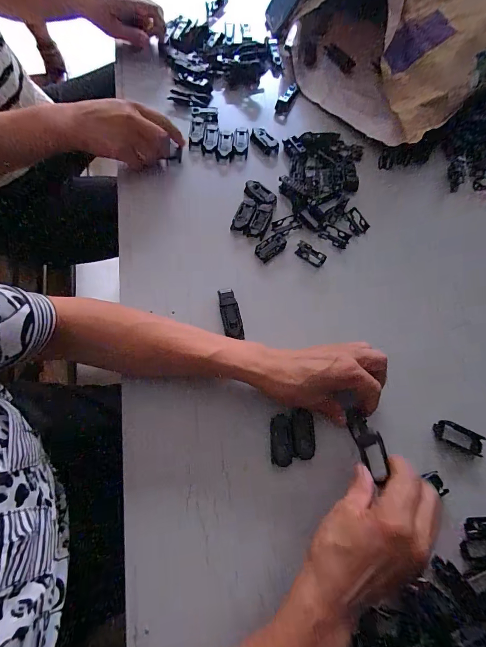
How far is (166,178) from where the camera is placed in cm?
46.3

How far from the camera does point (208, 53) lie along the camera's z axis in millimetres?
526

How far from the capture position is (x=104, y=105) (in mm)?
399

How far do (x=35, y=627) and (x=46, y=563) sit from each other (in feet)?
0.111

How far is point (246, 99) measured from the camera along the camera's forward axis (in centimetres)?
52.5

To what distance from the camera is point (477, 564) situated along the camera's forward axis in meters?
0.304

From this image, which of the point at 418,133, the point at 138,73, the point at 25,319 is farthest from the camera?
the point at 138,73

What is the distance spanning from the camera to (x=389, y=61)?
17.95 inches

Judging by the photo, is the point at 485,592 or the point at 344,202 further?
the point at 344,202

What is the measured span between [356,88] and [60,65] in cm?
89.4

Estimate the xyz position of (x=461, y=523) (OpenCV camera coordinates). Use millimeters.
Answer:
(221, 202, 321)

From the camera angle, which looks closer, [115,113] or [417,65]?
[115,113]

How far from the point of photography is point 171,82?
1.737 feet

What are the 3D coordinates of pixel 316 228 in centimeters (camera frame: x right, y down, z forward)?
(10.0, -12.9, 43.3)

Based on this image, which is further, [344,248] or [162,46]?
[162,46]

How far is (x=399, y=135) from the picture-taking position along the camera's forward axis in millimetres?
451

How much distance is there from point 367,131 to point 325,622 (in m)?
0.580

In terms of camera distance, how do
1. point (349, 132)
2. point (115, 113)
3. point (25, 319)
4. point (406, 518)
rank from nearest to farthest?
point (406, 518) → point (25, 319) → point (115, 113) → point (349, 132)

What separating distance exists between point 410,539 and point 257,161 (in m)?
0.474

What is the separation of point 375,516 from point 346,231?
33.5 centimetres

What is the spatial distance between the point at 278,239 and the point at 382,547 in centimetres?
33.7

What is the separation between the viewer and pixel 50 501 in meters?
0.252

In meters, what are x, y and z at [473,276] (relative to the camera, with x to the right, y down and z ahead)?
(0.308, -0.063, 0.425)
